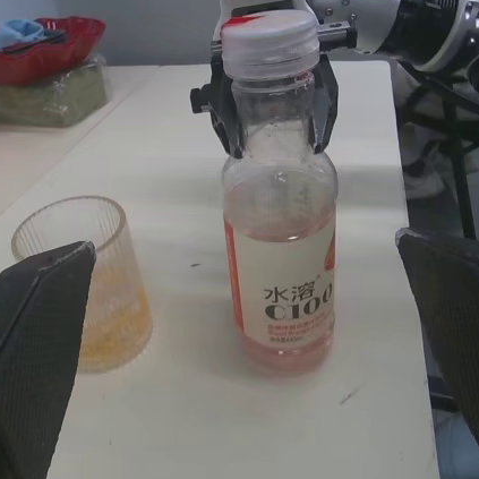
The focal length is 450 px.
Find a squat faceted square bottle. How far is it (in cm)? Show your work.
Position in the image: (280, 191)
Endpoints: (224, 192), (336, 191)
Span in the image = √((336 - 224)² + (192 - 191)²) = 112 px
Actual span ≈ 5.4 cm
Distance = focal length · actual span / span in the image = 450 · 5.4 / 112 = 21.7 cm
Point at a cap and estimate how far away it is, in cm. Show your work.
Position in the image: (270, 44)
Endpoints: (222, 48), (318, 42)
Span in the image = √((318 - 222)² + (48 - 42)²) = 96 px
Actual span ≈ 3.9 cm
Distance = focal length · actual span / span in the image = 450 · 3.9 / 96 = 18.3 cm
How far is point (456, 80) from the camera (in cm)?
32.7
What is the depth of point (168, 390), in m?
0.269
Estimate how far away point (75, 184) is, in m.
0.497
